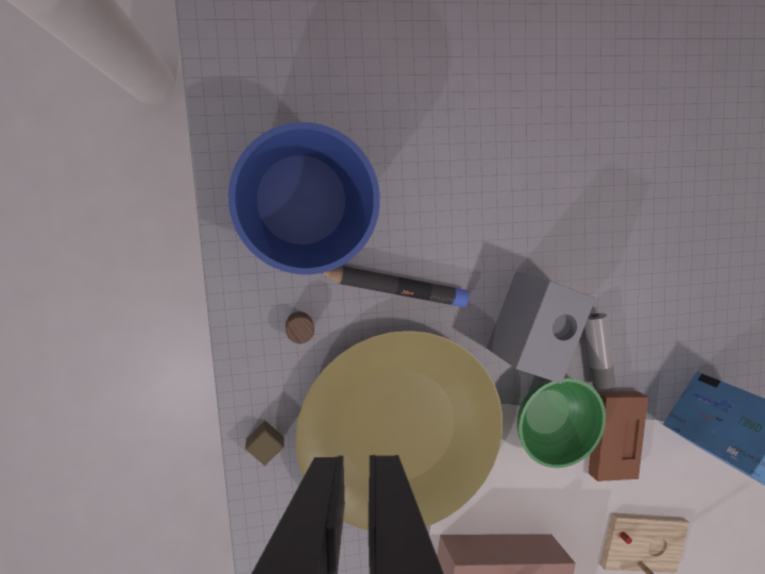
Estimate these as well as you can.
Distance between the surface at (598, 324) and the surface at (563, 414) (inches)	3.8
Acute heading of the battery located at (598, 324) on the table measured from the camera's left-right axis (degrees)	79
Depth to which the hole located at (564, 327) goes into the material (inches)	0.4
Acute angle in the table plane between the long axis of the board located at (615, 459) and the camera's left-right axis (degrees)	87
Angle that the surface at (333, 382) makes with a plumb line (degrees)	63
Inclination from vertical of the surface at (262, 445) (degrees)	90
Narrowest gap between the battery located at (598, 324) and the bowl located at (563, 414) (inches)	0.5
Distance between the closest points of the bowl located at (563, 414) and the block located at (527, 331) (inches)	0.4
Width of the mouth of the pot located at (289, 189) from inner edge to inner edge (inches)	3.9
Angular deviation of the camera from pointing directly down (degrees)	14
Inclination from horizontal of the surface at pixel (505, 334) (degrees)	90
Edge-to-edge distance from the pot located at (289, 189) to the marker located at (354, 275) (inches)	0.7
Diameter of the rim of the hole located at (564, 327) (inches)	0.9
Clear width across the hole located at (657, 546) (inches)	0.9
